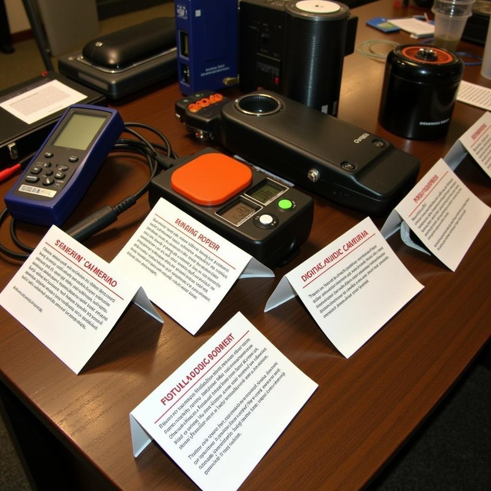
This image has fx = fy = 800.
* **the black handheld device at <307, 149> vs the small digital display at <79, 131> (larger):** black handheld device
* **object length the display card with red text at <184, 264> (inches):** 6.0
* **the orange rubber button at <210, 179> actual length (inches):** 3.6
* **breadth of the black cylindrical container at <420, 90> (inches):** 3.8
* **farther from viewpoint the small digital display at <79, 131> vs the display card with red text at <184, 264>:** small digital display
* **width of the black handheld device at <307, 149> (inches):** 3.5
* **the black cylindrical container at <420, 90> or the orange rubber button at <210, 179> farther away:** black cylindrical container
